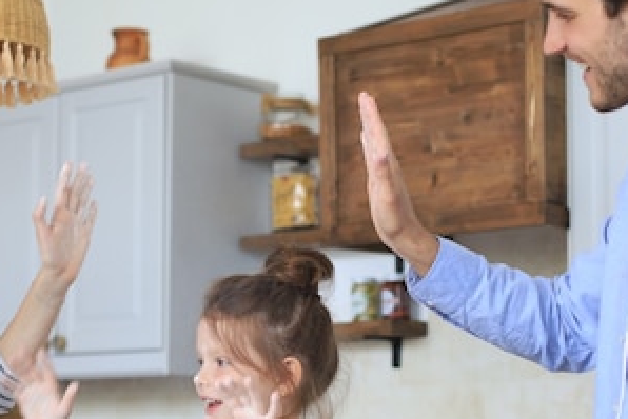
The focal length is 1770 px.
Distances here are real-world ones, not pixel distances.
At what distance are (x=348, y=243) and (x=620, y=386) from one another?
2.68m

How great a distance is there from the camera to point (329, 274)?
262 cm

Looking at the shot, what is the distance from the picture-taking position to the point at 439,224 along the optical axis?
4.35m

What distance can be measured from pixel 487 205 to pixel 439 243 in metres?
1.95

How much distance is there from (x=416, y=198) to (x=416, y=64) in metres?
0.34

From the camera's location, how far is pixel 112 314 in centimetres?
501

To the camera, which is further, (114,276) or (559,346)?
(114,276)

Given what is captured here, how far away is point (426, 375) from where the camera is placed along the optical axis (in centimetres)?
475

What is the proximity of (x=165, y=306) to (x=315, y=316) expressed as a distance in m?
2.35

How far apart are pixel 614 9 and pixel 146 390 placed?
3526 mm

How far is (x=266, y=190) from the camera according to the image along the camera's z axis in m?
5.18

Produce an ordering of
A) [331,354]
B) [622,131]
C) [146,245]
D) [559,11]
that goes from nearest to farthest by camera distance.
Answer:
[559,11]
[331,354]
[622,131]
[146,245]

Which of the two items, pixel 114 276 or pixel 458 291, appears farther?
pixel 114 276

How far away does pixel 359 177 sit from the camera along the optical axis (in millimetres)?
4565

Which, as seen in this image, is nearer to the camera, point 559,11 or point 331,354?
point 559,11

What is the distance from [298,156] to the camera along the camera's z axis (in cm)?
500

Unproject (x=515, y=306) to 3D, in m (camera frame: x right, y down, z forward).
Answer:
(0.26, 0.13, 2.32)

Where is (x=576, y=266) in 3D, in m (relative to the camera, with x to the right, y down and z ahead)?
(0.35, 0.08, 2.34)

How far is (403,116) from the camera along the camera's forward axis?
4462 mm

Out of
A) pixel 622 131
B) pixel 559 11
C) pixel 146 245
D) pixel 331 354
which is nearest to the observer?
pixel 559 11

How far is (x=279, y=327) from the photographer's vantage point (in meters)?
2.49

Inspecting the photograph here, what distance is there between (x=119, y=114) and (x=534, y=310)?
9.50 feet

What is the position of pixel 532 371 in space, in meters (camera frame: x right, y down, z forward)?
(0.56, 0.41, 4.53)
